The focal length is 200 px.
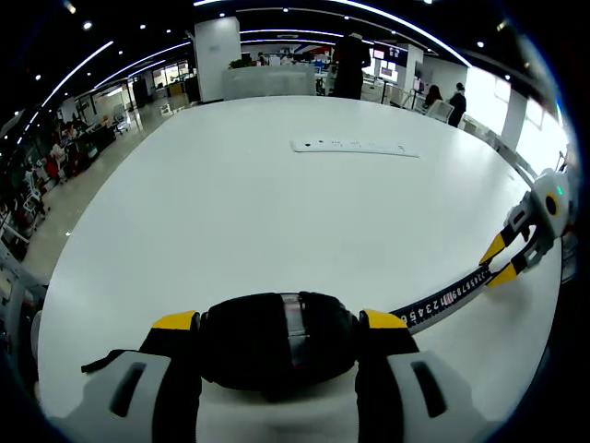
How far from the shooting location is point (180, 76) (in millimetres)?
3573

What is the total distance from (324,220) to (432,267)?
0.15 metres

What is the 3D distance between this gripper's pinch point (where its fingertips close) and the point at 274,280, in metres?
0.07

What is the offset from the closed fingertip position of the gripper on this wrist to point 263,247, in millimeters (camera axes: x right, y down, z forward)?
(-29, -36, 87)

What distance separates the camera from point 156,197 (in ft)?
0.86

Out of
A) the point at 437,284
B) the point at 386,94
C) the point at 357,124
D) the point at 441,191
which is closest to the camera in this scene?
the point at 437,284

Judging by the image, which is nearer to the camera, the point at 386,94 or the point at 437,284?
the point at 437,284

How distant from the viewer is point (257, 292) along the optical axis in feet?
0.56

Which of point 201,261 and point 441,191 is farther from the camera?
point 441,191

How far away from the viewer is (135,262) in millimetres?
182

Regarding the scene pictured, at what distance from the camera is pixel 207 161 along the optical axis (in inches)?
13.08

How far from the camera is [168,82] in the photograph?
11.683 feet

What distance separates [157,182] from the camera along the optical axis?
29.4 centimetres

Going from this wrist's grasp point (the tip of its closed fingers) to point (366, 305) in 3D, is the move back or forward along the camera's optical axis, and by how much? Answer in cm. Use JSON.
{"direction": "forward", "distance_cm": 4.3}

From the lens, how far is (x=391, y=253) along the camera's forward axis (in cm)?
19.7

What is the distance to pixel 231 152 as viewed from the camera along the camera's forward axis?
351 mm

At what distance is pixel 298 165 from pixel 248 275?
0.21 meters

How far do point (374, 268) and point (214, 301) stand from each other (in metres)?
0.16

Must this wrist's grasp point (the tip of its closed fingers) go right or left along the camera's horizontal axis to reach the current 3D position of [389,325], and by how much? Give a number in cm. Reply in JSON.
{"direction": "right", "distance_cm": 4.9}

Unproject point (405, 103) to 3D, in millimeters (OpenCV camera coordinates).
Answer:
(2475, -2587, 2955)

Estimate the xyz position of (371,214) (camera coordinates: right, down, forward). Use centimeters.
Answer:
(10.8, -1.6, 23.8)

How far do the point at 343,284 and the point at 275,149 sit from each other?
28.5 centimetres

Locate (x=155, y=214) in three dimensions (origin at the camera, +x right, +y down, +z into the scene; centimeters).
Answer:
(-19.2, -1.8, 23.7)

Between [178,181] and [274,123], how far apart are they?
31.0cm

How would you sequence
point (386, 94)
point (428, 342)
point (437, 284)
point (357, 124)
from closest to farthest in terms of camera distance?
1. point (428, 342)
2. point (437, 284)
3. point (357, 124)
4. point (386, 94)

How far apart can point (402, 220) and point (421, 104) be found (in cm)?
405.8
